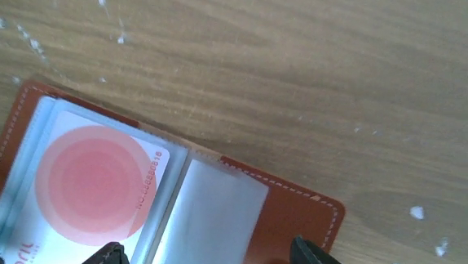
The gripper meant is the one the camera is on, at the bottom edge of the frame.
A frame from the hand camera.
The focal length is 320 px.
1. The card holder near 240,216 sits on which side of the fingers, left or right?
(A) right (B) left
(A)
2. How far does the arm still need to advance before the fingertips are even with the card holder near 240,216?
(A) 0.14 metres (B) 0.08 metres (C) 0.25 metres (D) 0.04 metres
(D)
